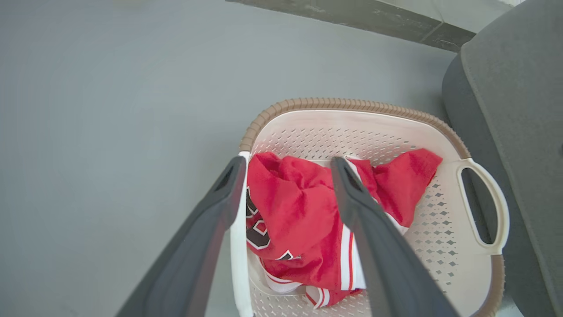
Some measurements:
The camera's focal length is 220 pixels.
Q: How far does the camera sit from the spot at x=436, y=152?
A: 242 millimetres.
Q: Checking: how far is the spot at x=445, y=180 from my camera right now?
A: 238 millimetres.
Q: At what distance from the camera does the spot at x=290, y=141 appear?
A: 233 millimetres.
